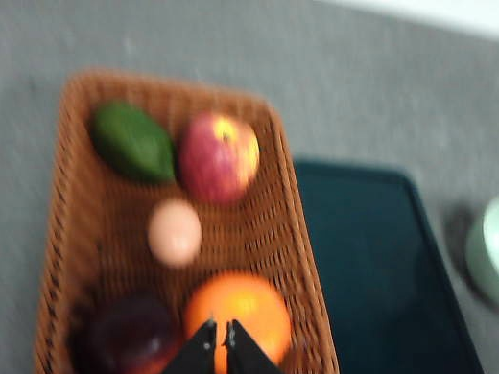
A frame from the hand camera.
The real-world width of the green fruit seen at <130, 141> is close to 5.2 centimeters.
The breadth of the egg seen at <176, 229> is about 4.2 centimeters.
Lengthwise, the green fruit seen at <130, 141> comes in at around 8.4 centimeters.
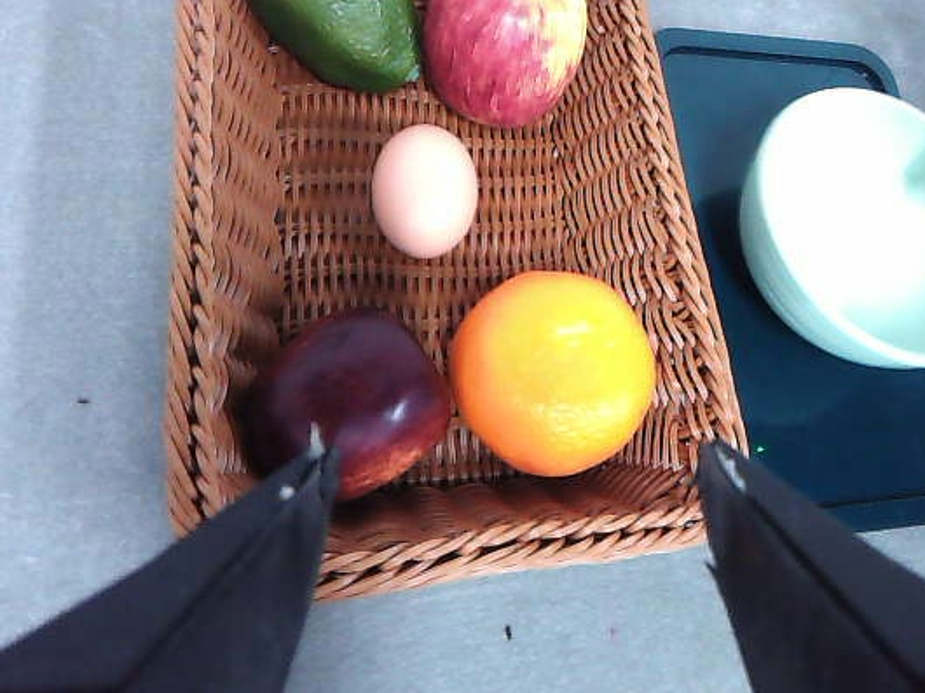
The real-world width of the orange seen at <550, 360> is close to 7.3 centimeters.
